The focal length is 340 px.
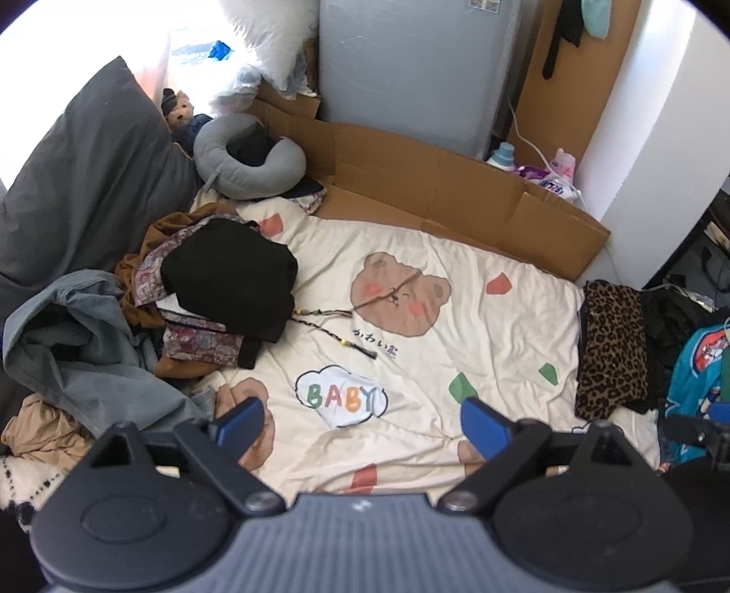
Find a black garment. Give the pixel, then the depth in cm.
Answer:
[227,273], 60.3 cm

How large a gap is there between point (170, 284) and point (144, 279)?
0.063 meters

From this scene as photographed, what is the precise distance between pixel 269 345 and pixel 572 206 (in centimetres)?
73.7

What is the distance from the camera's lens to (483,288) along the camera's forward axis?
2.521 ft

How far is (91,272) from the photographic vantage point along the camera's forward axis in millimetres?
509

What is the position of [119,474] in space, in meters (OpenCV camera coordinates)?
(-0.056, 0.037, 0.056)

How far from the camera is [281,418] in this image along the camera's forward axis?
0.574 m

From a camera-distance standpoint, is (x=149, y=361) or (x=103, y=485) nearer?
(x=103, y=485)

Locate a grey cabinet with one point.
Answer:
(410, 68)

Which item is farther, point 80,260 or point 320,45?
point 320,45

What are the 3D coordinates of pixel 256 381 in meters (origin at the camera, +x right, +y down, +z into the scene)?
(-0.205, 0.132, 0.615)

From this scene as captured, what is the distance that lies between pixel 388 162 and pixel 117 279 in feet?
2.366

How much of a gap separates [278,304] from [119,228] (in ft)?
1.371

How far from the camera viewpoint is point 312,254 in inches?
31.17

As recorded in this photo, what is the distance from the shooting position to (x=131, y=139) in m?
0.545

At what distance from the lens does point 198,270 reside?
1.869 feet

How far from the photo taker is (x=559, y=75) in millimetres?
657

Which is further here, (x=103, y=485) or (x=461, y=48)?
(x=461, y=48)

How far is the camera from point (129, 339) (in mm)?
524
